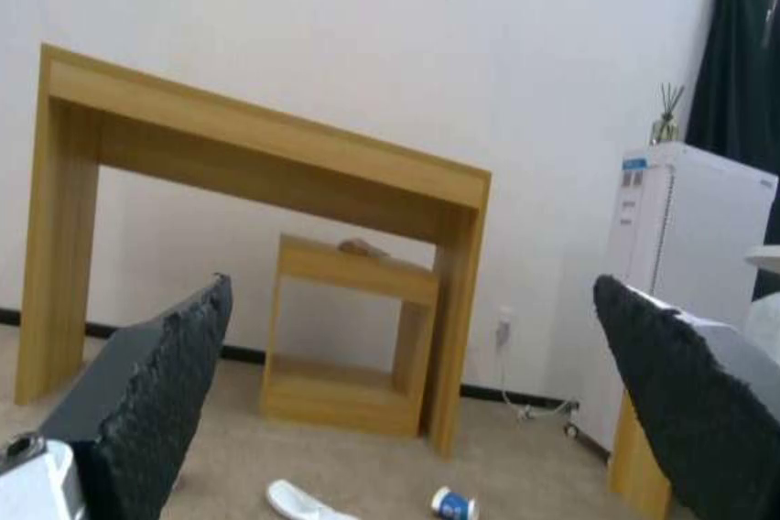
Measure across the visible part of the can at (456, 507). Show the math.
Real size: about 12.6 cm
Edge pixels: (433, 497), (478, 517)
Apparent size = sqrt((478 - 433)^2 + (517 - 497)^2) = 49 px
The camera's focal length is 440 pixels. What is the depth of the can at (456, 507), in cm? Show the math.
Distance = focal length * real size / apparent size = 440 * 12.6 / 49 = 113.1 cm
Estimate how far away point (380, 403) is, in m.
1.623
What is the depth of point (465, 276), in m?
1.525
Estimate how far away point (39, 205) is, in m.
1.200
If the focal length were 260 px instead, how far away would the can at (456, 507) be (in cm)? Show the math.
Distance = focal length * real size / apparent size = 260 * 12.6 / 49 = 66.9 cm
